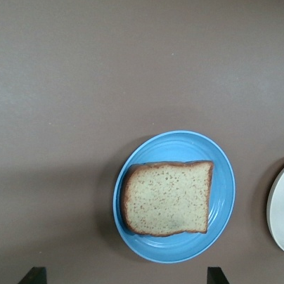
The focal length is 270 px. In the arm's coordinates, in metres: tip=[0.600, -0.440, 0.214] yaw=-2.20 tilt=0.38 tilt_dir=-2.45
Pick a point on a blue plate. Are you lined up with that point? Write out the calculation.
Blue plate: at (221, 209)
Going straight down, the gripper lands at: (77, 189)
Gap right in the picture ~ 0.223 m
Gap up in the picture ~ -0.054 m
Picture right, in the arm's axes = (cos(yaw), sin(yaw)) = (cos(-2.20), sin(-2.20)) = (-0.589, -0.808)
Picture up, in the arm's axes = (-sin(yaw), cos(yaw)) = (0.808, -0.589)
Move = gap right * picture right + gap up * picture up = 0.223 * (-0.589, -0.808) + (-0.054) * (0.808, -0.589) = (-0.175, -0.148) m
Target = tip + move = (0.600, -0.440) + (-0.175, -0.148) = (0.425, -0.588) m
Distance to move = sqrt((-0.175)**2 + (-0.148)**2) = 0.229 m
Lined up (within 0.02 m)? 0.229 >= 0.02, so no
